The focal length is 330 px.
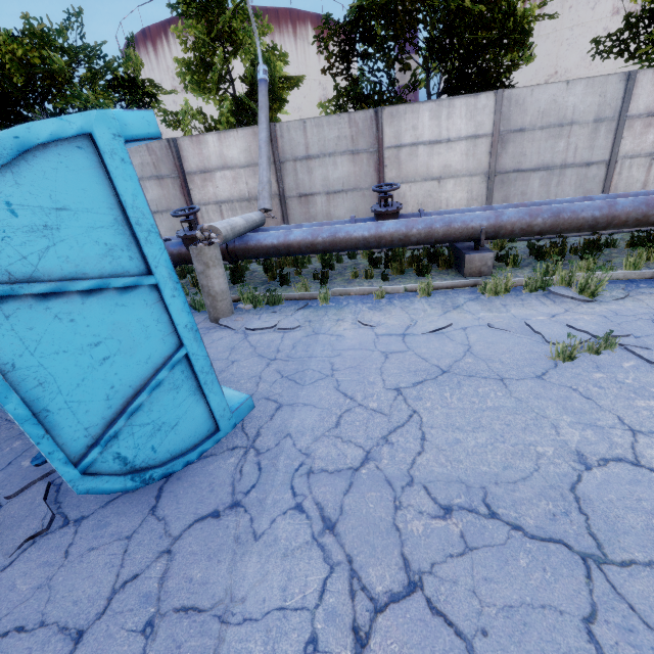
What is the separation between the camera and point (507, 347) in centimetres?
431

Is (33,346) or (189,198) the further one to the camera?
(189,198)

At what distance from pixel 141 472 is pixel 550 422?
11.9 feet

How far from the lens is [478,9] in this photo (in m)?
9.94

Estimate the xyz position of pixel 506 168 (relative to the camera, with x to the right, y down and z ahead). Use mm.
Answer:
(4769, -4225, 8695)

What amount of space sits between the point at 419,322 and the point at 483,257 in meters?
2.78

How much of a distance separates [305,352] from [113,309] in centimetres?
279

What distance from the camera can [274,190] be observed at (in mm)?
9625

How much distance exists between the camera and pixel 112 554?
2.36 metres

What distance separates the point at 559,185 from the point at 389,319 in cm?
712

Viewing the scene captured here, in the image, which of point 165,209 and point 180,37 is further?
point 180,37

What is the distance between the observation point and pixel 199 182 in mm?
9773

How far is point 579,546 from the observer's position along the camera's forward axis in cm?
208

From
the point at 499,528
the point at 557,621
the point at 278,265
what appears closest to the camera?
the point at 557,621

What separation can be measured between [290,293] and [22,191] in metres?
5.12

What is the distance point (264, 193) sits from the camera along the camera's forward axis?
8.42 m

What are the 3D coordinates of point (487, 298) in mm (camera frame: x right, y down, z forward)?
(2888, -504, 5867)

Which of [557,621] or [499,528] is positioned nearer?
[557,621]

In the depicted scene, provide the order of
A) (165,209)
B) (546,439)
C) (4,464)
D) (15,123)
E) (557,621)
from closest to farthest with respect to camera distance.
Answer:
(557,621), (546,439), (4,464), (165,209), (15,123)

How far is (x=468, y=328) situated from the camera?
492cm

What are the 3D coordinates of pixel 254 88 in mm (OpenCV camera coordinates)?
(-2718, -9001, 12336)

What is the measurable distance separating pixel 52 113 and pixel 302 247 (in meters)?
12.1

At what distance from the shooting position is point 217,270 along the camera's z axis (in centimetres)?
584
